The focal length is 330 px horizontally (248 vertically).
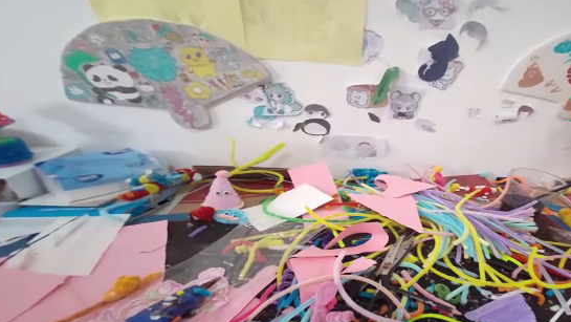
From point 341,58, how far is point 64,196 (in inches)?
21.84

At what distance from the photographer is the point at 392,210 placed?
0.521 metres

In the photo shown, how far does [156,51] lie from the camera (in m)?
0.672

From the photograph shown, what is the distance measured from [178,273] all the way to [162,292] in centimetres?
4.1

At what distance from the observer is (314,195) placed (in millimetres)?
615

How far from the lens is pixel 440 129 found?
26.14 inches

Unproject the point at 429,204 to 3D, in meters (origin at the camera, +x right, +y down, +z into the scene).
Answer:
(0.240, 0.097, 0.520)

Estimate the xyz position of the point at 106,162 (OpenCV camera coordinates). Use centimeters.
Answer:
(-28.8, 1.0, 71.5)

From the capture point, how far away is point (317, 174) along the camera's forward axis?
645 mm

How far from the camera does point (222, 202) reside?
60.5 cm

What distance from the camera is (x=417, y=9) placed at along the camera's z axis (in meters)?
0.556

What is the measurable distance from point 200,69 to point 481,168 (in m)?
0.616

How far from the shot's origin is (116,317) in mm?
402

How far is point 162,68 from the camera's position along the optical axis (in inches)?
27.06

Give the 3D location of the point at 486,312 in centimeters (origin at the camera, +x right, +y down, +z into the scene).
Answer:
(22.2, 23.1, 31.1)

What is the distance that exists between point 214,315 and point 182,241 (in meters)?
0.176

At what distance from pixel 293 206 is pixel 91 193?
0.328 m
